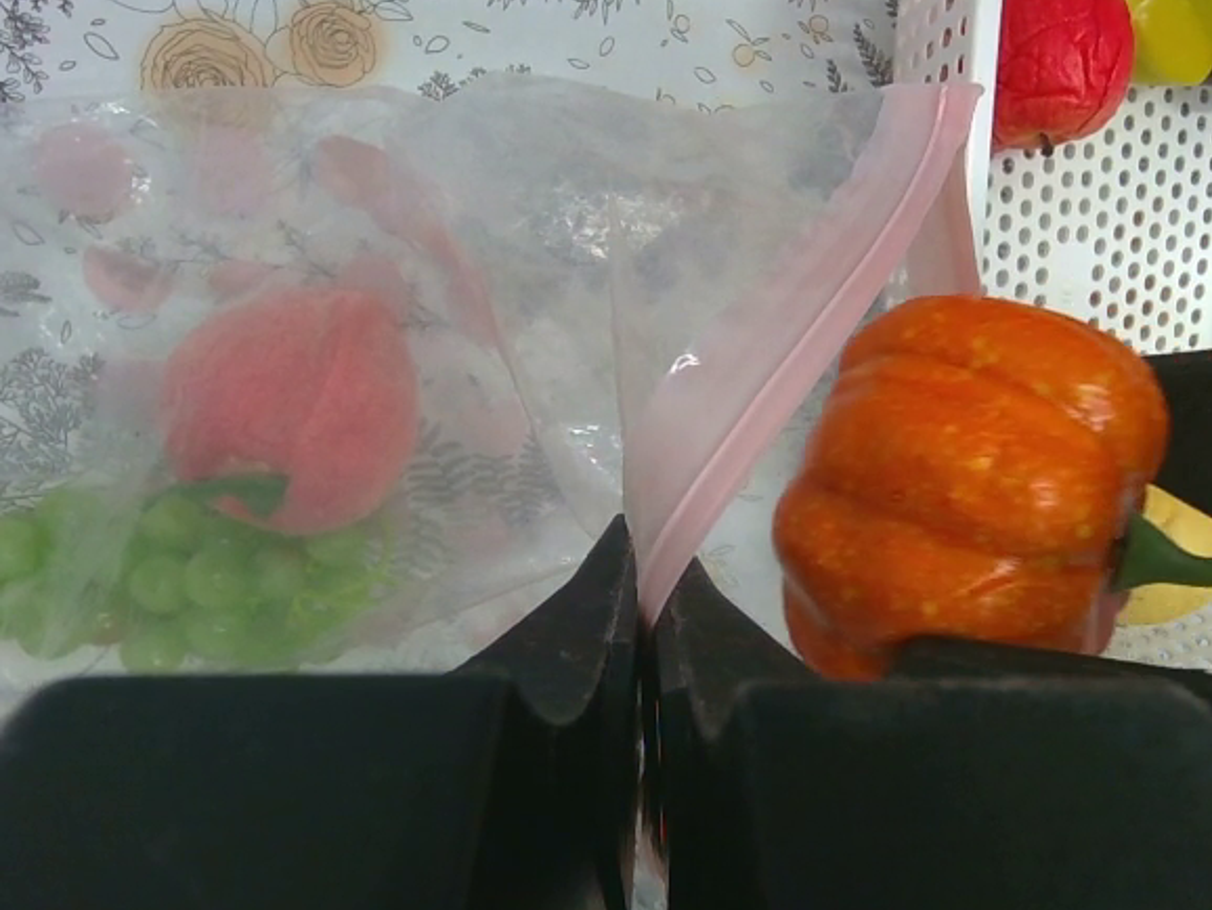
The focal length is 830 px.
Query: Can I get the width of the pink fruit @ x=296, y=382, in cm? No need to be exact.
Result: ~9 cm
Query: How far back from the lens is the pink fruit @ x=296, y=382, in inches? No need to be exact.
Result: ~11 in
